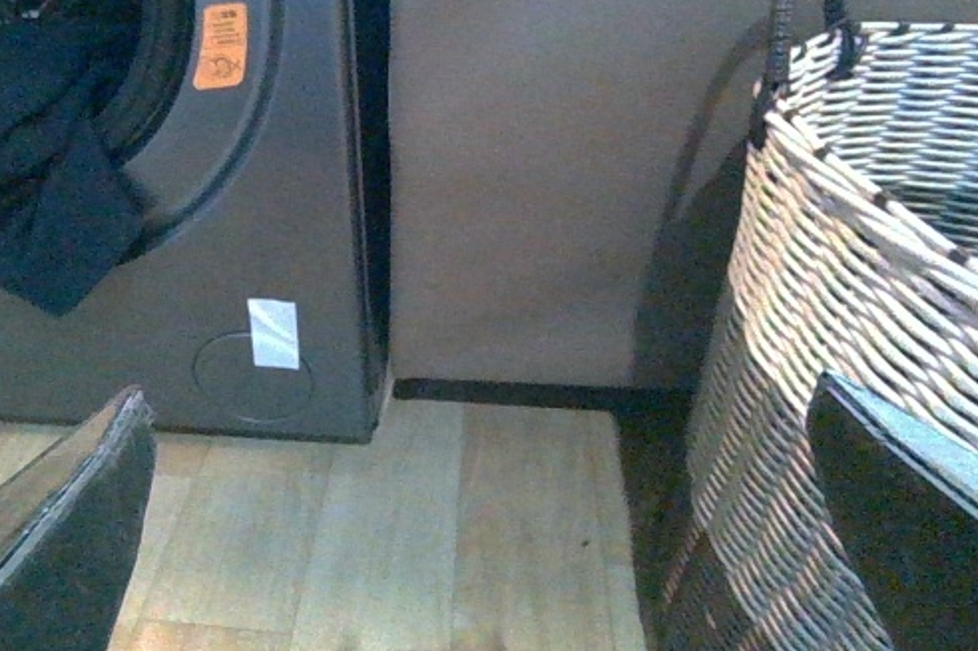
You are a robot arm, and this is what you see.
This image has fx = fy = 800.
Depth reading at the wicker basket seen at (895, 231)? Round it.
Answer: The estimated depth of the wicker basket seen at (895, 231) from the camera is 32cm.
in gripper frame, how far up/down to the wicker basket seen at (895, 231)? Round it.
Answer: The gripper's vertical error to the wicker basket seen at (895, 231), expressed in its own frame, is 10cm down.
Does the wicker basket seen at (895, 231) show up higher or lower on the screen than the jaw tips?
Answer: In the photo, the wicker basket seen at (895, 231) appears higher than the jaw tips.
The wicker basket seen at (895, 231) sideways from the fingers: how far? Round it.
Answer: The left/right displacement of the wicker basket seen at (895, 231) relative to the tool tip is 20cm to the right.
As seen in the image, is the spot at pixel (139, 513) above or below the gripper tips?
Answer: In the image, the spot at pixel (139, 513) is below the gripper tips.
